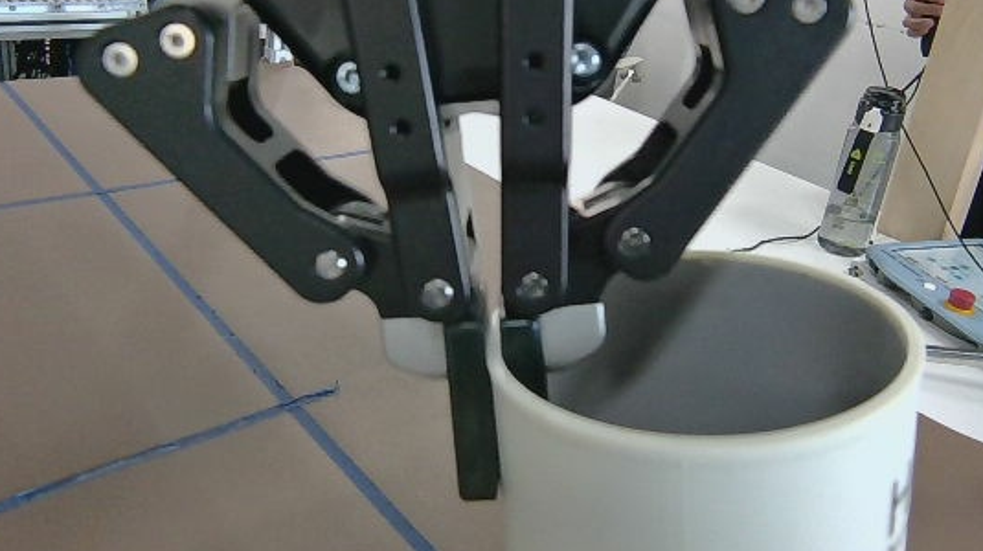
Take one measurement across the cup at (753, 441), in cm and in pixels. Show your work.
Real size ≈ 7.2 cm
Edges: (500, 441), (914, 441)
Size in the image = 914 - 500 = 414 px
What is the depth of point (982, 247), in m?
1.206
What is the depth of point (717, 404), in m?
0.197
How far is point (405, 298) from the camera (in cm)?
16.0
